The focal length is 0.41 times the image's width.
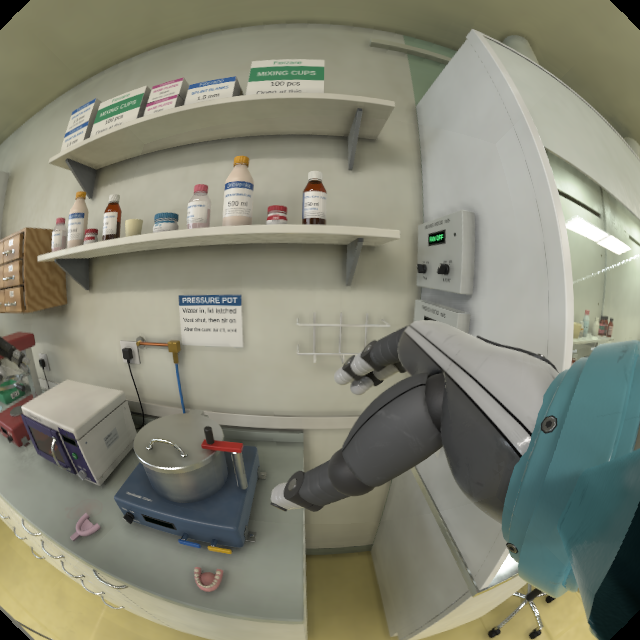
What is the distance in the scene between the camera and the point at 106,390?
0.629 m

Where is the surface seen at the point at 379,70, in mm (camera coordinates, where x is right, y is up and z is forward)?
(212, 889, 605)

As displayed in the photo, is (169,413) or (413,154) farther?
(169,413)

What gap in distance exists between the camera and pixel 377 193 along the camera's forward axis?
2.305 feet

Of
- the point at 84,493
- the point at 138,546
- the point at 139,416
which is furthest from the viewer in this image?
the point at 139,416

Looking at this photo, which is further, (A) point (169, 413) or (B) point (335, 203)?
(A) point (169, 413)

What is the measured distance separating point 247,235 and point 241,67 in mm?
720

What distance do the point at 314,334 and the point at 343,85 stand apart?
84.8 cm

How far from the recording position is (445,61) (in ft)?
1.878

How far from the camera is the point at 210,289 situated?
734 mm

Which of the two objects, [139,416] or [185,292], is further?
[139,416]

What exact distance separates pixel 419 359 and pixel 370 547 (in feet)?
5.089

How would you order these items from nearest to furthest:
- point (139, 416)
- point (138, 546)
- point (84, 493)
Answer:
point (138, 546) < point (84, 493) < point (139, 416)

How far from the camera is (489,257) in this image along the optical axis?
42.5 centimetres

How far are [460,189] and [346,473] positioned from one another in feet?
2.088

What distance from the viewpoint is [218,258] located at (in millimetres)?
718

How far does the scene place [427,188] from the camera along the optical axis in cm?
66.8

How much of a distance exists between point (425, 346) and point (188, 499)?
597 millimetres

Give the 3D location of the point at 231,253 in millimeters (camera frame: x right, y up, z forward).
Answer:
(-260, 195, 718)

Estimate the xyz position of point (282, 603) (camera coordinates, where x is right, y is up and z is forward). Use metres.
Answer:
(-0.070, -0.529, 0.272)

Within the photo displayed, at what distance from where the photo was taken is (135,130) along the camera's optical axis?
464 mm

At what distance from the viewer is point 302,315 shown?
0.763 metres

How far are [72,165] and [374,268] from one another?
3.628 ft
